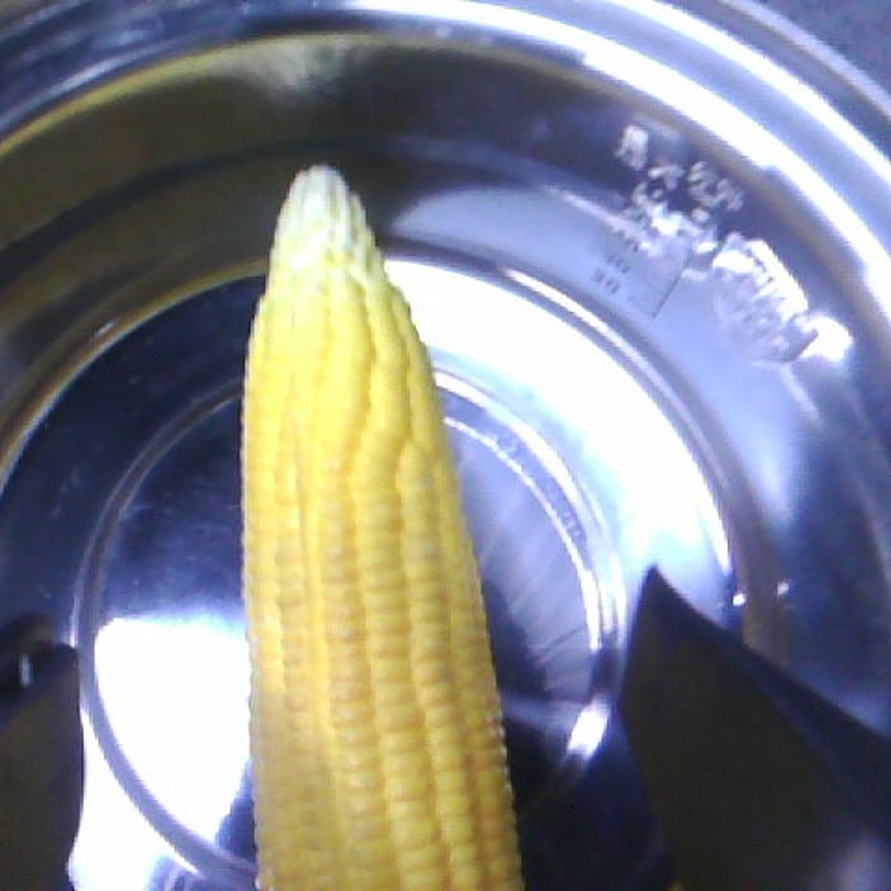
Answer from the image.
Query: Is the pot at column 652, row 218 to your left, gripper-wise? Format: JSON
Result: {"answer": false}
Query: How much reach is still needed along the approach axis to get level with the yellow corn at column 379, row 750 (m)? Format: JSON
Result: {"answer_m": 0.019}
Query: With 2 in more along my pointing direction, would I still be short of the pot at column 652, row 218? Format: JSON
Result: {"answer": true}
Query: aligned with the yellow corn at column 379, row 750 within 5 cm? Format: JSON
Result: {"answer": true}
